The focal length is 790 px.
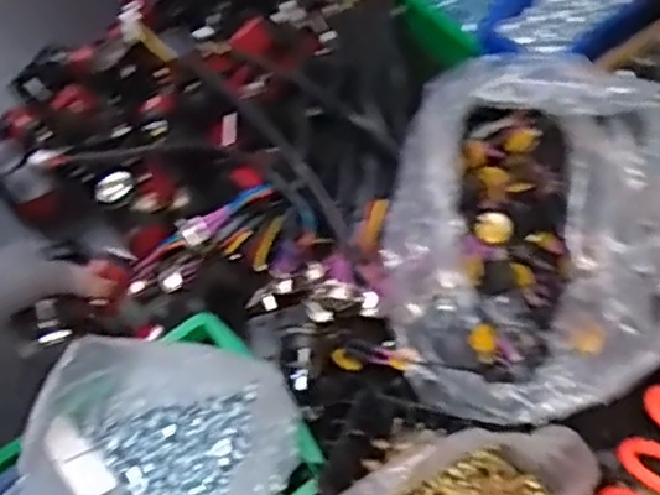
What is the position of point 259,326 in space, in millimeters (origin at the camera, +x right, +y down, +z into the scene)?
(-62, 69, 696)

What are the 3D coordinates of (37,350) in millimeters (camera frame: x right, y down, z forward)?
(-240, 85, 656)

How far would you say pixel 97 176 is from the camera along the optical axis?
0.787 m

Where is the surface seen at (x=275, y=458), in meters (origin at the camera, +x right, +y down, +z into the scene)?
(-0.040, 0.156, 0.594)

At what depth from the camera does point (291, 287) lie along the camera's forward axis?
715 mm

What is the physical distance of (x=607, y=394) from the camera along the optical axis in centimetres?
57.9

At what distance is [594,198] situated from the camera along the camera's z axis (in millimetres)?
602

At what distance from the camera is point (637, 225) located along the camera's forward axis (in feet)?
1.900

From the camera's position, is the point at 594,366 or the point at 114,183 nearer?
the point at 594,366

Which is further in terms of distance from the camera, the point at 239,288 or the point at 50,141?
the point at 50,141

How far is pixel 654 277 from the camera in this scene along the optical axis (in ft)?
1.908

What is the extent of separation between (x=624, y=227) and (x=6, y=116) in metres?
0.625

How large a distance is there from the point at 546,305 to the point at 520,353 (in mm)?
45

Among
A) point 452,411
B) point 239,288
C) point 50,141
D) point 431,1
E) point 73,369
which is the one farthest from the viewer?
point 431,1

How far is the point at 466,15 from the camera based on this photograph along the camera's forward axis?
0.910 meters

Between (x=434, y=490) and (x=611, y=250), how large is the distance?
22.6cm

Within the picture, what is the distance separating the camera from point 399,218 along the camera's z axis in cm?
64.4

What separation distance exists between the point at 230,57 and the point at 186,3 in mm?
147

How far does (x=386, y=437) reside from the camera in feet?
2.046

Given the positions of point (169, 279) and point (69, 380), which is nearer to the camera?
point (69, 380)

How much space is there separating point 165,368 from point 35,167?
0.283m

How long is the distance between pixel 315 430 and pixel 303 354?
2.32 inches

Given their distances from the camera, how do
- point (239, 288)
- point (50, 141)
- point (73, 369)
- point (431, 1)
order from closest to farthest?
point (73, 369), point (239, 288), point (50, 141), point (431, 1)
